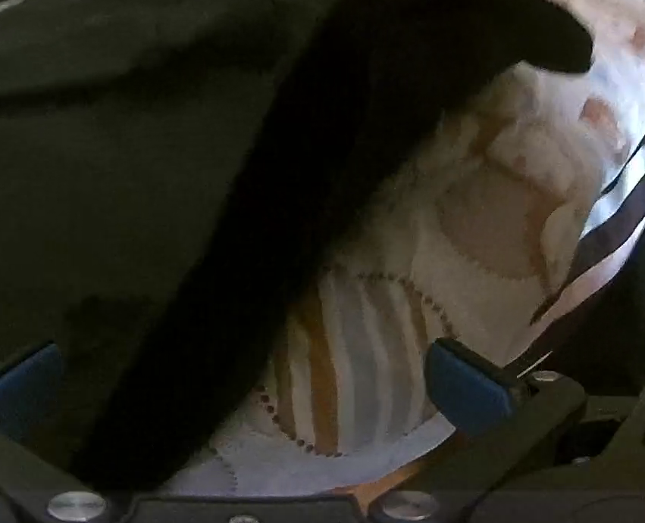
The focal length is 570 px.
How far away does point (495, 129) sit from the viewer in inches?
9.11

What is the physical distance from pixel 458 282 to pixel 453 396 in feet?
0.32

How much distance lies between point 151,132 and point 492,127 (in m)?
0.15

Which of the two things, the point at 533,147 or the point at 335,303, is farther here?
the point at 533,147

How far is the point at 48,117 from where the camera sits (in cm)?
25.3

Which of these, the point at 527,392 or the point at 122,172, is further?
the point at 122,172

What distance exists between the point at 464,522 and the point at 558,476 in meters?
0.02

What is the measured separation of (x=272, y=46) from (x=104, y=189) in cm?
13.5

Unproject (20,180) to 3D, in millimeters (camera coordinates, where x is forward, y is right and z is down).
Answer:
(210, -125, -32)

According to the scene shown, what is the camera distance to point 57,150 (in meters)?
0.23

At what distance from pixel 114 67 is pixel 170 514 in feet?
0.89

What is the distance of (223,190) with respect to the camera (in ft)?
0.73

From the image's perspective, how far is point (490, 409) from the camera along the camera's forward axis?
0.355 ft

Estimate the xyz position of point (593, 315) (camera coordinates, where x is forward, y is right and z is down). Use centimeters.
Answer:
(29.6, 15.4, 3.3)

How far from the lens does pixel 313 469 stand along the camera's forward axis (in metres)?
0.21

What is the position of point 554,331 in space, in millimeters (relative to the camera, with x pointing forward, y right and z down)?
(281, 123, 38)

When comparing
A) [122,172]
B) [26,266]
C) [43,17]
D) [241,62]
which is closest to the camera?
[26,266]

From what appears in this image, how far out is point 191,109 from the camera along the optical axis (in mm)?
261

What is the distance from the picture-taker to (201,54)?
289 millimetres

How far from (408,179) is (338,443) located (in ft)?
0.35

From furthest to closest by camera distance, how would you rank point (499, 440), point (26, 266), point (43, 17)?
point (43, 17) > point (26, 266) > point (499, 440)

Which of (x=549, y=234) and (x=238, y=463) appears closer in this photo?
(x=238, y=463)

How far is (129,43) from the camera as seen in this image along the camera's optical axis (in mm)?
287
